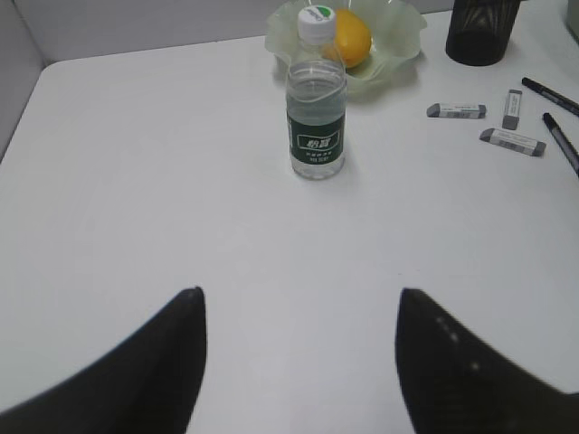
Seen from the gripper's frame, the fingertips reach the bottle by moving 2.0 centimetres right, 2.3 centimetres up and 31.4 centimetres forward.
